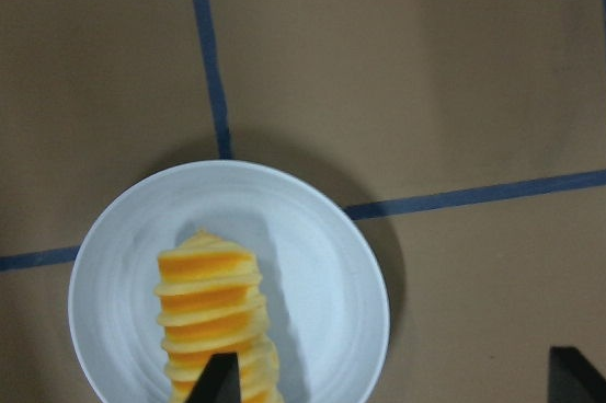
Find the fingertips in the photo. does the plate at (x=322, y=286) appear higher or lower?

Higher.

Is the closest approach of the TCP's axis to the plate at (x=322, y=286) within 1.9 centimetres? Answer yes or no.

No.

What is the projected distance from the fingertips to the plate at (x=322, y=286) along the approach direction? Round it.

7 inches.

